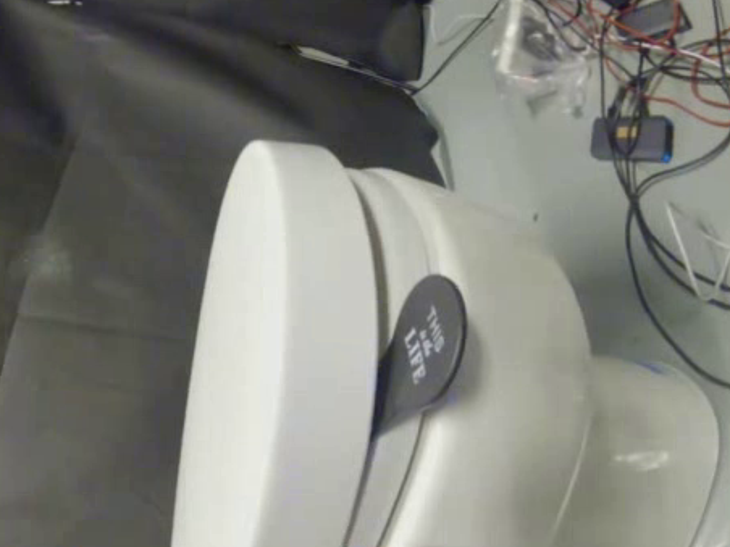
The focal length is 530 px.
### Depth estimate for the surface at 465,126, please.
Along the camera's viewing axis, the surface at 465,126 is 82.3 cm out.

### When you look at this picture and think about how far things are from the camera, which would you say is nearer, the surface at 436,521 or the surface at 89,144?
Of the surface at 436,521 and the surface at 89,144, the one in front from the camera's view is the surface at 436,521.

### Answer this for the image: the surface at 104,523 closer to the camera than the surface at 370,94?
yes

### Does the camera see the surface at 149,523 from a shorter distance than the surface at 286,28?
yes

